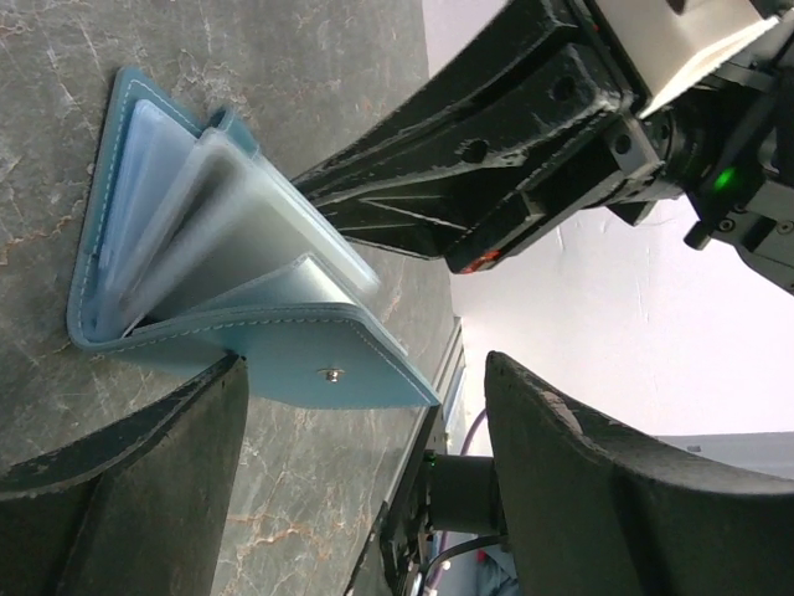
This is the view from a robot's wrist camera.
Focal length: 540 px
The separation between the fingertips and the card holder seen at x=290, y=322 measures 3.5 centimeters.
